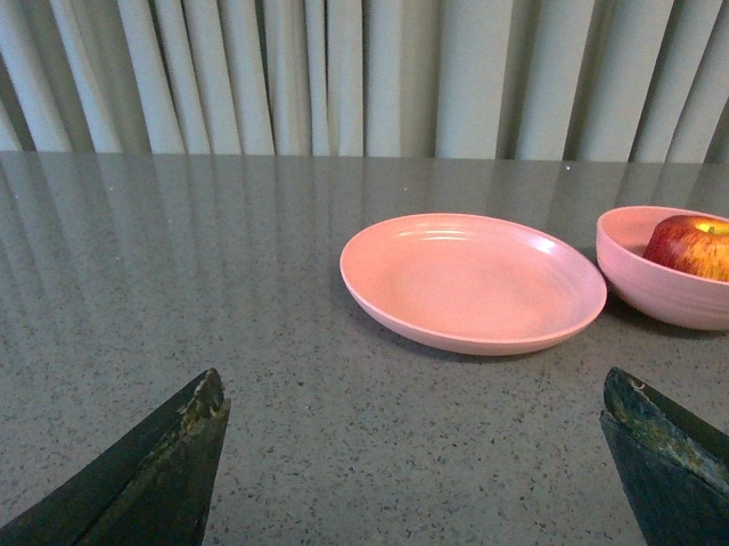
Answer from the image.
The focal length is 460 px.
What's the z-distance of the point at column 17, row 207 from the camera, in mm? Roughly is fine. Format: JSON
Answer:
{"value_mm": 508}
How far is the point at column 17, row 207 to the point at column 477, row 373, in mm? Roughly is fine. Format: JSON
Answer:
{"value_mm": 533}
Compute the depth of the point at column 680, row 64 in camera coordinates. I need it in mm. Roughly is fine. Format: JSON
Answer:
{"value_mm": 641}
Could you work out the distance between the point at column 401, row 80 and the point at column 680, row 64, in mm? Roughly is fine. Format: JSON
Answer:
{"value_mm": 396}
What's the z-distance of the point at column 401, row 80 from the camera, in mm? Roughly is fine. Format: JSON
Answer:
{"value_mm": 668}
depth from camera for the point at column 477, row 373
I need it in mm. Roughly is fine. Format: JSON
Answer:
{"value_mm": 279}
